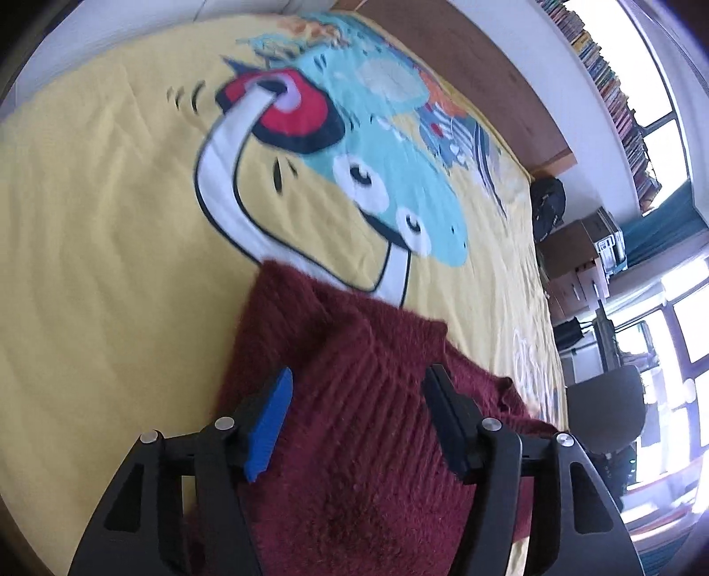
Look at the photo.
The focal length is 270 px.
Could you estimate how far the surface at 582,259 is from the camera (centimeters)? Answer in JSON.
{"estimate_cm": 129.8}
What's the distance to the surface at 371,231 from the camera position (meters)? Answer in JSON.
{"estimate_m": 0.285}
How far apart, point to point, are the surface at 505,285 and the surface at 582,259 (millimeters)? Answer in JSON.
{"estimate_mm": 1411}
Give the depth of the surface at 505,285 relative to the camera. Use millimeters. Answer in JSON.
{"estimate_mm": 508}
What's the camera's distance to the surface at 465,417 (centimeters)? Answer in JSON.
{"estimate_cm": 7.8}
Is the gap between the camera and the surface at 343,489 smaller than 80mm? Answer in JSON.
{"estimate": false}
